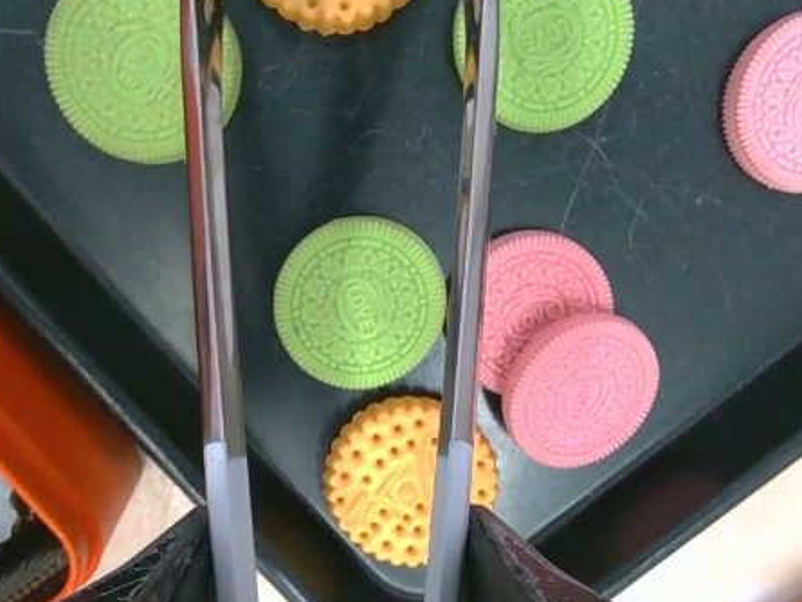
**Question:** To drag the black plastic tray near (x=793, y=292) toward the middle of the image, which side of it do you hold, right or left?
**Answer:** left

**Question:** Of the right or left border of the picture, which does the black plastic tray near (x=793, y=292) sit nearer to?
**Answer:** right

